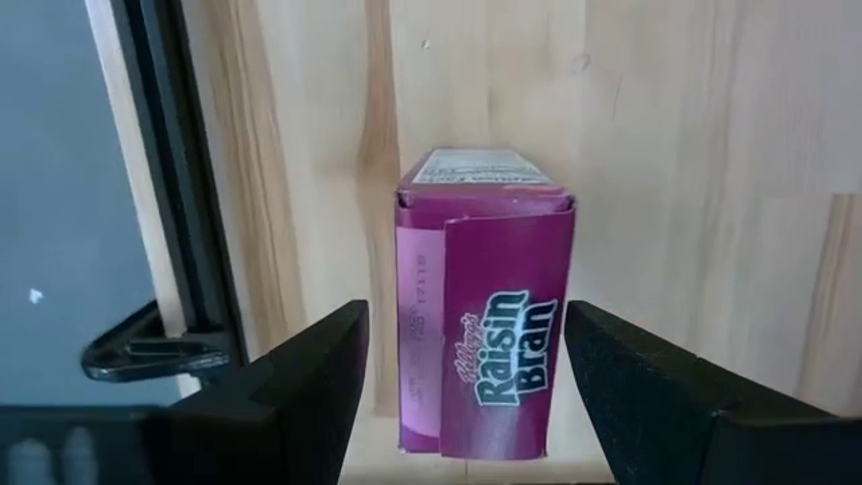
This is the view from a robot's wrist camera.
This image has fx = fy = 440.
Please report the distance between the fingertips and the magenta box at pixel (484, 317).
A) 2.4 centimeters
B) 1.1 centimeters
B
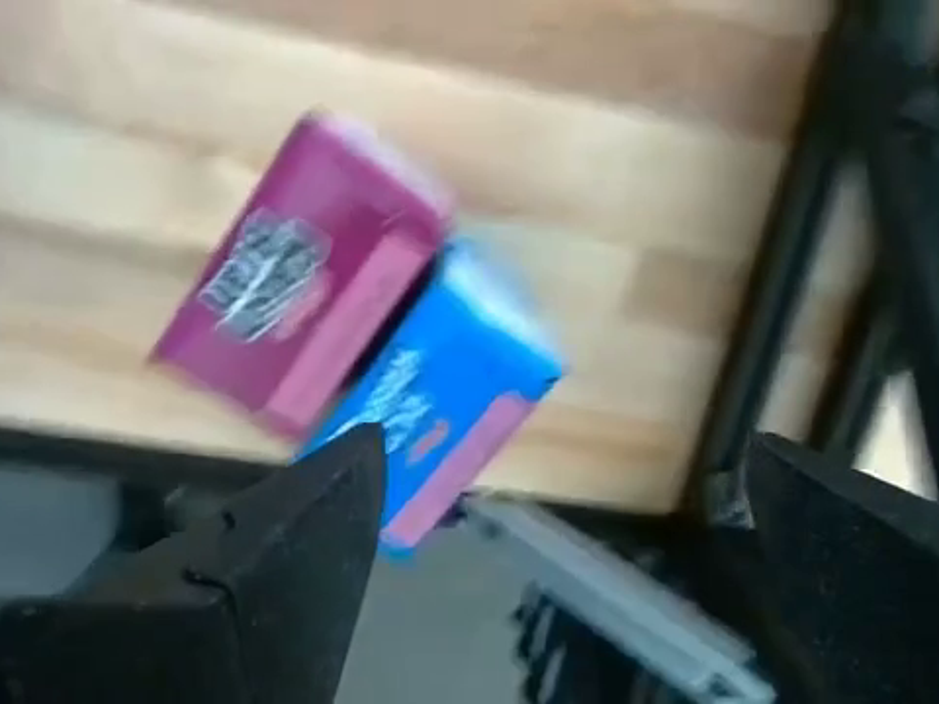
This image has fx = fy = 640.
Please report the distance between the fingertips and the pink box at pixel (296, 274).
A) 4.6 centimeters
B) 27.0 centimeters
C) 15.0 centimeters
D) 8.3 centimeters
D
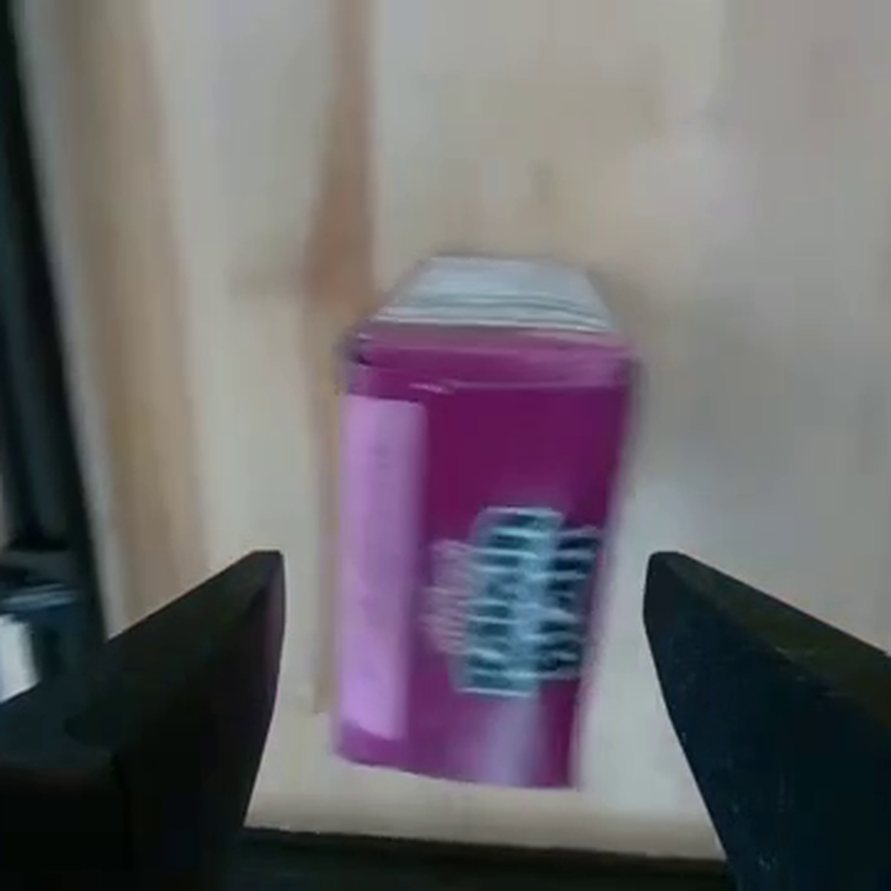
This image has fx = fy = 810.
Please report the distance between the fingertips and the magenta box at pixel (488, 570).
0.4 centimeters
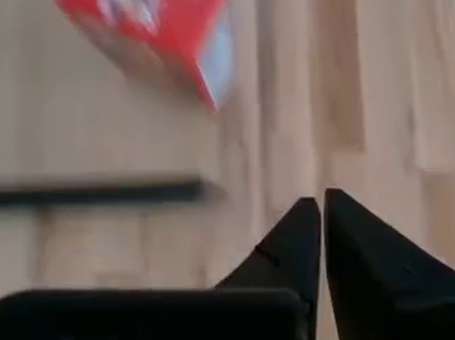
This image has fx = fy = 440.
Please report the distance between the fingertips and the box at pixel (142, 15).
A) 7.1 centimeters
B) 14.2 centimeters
B
